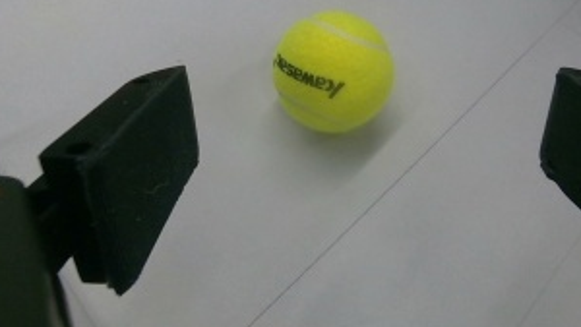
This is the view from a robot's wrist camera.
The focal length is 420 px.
width of the tennis ball in scene ... 6.1 cm
